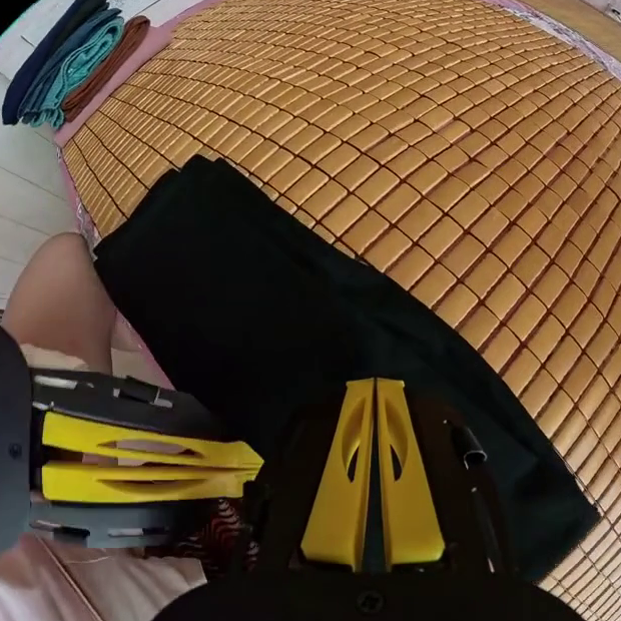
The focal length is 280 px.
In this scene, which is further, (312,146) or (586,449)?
(312,146)

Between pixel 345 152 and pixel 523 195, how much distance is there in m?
0.178

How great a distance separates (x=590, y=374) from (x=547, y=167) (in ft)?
0.739

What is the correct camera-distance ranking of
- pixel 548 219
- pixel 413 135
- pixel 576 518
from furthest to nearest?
pixel 413 135 → pixel 548 219 → pixel 576 518

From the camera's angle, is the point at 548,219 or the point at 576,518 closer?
the point at 576,518

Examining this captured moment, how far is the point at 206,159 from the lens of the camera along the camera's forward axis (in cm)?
30.1

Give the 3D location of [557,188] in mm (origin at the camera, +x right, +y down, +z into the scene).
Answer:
(243, -149, 211)

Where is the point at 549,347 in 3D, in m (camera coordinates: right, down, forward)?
(0.196, 0.019, 0.175)

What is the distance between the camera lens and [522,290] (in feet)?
0.634

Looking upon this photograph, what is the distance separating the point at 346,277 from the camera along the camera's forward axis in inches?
8.90

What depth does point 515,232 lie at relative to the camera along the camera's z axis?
207 mm

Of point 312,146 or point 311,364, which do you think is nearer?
point 311,364

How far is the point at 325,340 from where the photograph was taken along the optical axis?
216mm

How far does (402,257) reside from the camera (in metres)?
0.226

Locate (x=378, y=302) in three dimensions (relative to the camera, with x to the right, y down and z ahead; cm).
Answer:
(5.2, -0.7, 21.6)

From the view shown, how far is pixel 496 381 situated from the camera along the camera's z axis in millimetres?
175

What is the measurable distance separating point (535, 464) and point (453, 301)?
153 millimetres

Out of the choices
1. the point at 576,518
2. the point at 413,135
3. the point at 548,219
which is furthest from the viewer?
the point at 413,135

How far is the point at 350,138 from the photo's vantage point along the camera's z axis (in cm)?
26.7

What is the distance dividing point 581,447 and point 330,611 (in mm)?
264

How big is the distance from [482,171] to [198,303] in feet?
0.968

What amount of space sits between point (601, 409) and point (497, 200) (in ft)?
0.718

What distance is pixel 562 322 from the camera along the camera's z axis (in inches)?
6.94
